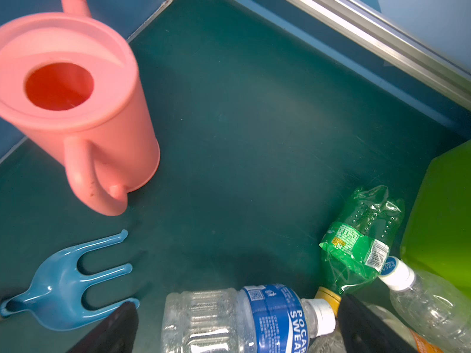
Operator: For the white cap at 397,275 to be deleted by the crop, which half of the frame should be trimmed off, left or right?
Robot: Right
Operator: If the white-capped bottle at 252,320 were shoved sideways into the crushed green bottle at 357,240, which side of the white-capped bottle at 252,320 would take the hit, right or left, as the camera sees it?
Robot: Right
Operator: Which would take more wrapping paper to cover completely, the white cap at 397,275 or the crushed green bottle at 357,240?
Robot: The crushed green bottle
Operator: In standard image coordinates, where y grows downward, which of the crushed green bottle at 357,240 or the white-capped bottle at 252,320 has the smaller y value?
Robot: The crushed green bottle
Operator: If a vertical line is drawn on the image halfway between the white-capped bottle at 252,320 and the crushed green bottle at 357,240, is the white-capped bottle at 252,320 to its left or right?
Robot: Left
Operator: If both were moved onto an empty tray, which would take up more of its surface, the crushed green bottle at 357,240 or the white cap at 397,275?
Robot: The crushed green bottle
